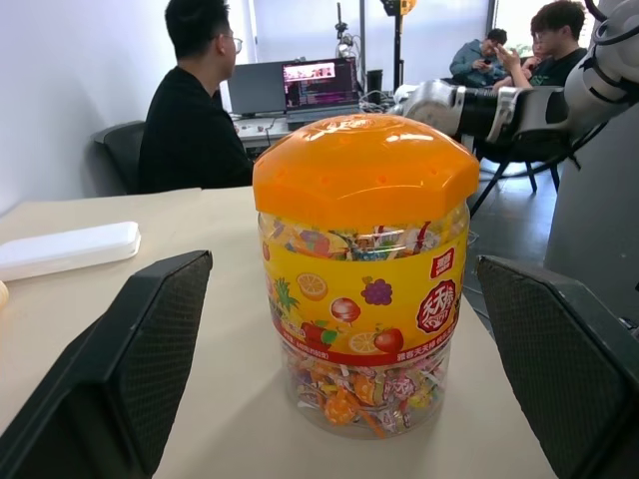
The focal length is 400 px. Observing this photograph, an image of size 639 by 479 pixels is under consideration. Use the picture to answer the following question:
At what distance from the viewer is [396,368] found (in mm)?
192

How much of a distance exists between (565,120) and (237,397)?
40.3 centimetres

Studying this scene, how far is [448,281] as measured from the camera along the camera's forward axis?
0.178m

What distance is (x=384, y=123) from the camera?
186mm

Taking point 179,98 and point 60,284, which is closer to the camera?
point 60,284

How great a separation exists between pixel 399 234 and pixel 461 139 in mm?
346

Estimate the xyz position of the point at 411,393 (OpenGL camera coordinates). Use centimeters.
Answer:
(4.8, -8.0, -20.5)

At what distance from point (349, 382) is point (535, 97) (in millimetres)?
374

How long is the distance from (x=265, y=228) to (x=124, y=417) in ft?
0.422

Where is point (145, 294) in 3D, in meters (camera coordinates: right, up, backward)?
(-0.031, -0.010, -0.070)

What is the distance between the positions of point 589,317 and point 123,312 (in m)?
0.079

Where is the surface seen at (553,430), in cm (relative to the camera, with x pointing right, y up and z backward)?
(4.2, -3.4, -7.0)

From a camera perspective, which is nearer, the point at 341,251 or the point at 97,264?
the point at 341,251

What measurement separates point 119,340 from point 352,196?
0.105 metres

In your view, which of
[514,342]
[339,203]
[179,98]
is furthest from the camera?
[179,98]

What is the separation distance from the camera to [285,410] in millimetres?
238

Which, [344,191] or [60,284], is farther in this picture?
[60,284]

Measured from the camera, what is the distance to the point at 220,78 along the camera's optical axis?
1055 millimetres

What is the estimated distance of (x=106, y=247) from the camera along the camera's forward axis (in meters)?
0.426

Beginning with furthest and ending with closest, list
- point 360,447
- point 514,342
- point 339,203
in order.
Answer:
1. point 360,447
2. point 339,203
3. point 514,342

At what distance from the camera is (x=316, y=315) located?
180 millimetres

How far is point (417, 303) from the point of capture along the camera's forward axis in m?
0.173

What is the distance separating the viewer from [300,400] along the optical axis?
0.750 feet
